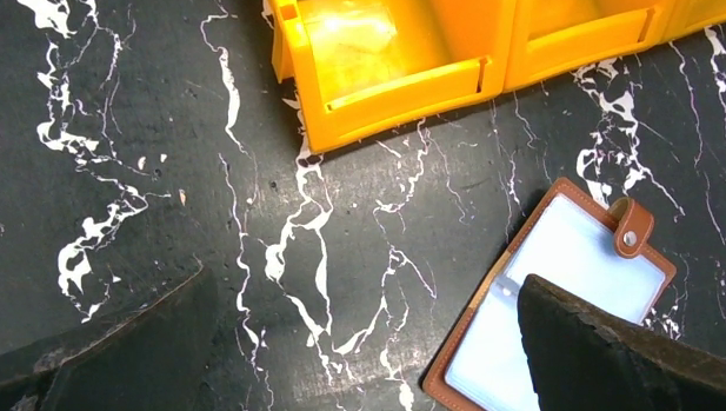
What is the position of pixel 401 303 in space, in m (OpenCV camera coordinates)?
(0.024, 0.059, 0.305)

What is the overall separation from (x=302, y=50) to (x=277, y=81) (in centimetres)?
7.2

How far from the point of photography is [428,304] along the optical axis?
30.9cm

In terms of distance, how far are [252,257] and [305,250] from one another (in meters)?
0.030

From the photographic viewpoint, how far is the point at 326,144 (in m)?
0.280

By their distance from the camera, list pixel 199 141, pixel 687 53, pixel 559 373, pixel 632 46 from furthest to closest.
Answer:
pixel 687 53
pixel 632 46
pixel 199 141
pixel 559 373

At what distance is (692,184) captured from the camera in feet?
1.174

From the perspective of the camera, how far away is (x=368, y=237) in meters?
0.306

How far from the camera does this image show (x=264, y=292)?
29.0 centimetres

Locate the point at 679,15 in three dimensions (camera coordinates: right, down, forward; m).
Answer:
(0.200, -0.119, 0.317)

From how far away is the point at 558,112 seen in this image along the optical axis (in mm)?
343

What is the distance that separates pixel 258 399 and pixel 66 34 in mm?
230

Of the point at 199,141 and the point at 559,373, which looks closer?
the point at 559,373

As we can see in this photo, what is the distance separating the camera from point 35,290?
0.267m

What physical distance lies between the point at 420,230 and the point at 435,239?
0.011m

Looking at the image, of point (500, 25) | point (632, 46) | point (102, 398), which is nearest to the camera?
point (102, 398)

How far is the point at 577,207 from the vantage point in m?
0.312

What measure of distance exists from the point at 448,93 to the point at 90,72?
0.201 m

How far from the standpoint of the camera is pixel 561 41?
0.297 m

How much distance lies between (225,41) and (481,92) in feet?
0.505

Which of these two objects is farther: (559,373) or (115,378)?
(559,373)

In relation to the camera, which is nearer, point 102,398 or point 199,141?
point 102,398

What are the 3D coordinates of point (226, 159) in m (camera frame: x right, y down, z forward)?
(-0.078, -0.026, 0.296)
